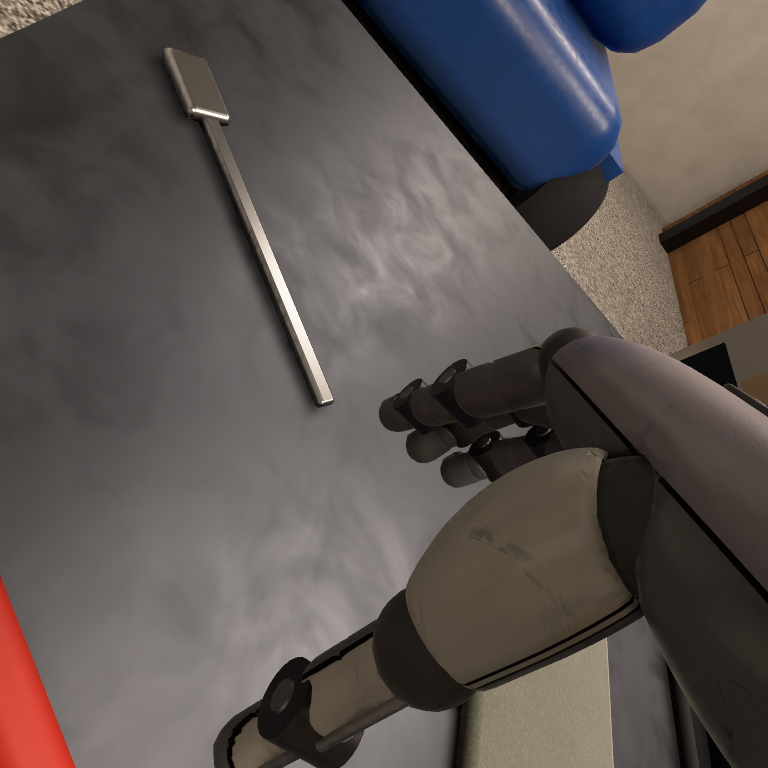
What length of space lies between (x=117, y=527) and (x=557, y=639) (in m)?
0.231

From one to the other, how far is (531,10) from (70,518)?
7.637 feet

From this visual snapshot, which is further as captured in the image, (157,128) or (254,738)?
(157,128)

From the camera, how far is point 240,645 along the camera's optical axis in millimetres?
278

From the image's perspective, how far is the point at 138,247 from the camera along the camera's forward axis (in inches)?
12.87

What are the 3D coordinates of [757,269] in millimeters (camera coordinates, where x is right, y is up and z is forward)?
(3126, 958, 4922)

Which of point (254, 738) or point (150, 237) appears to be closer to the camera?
point (254, 738)

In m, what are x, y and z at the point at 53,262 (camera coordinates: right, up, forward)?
(-0.162, 0.059, 0.288)

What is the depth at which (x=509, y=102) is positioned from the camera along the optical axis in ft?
7.226

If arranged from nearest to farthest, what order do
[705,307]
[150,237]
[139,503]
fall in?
[139,503], [150,237], [705,307]

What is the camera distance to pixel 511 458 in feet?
0.565

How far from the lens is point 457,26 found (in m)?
2.056

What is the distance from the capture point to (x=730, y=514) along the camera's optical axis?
63 millimetres

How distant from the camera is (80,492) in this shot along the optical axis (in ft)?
0.834

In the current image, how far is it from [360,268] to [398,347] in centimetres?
7.1

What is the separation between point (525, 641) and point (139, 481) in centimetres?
23.7

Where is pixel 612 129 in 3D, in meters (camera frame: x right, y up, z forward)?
(0.880, 0.980, 2.264)

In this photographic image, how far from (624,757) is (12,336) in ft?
1.684

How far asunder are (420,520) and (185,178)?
0.272 m

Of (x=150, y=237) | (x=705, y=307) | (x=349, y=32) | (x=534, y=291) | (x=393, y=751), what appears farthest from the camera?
(x=705, y=307)

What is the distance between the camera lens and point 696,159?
5.874m

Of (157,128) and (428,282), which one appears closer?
(157,128)

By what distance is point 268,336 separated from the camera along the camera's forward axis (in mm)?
370
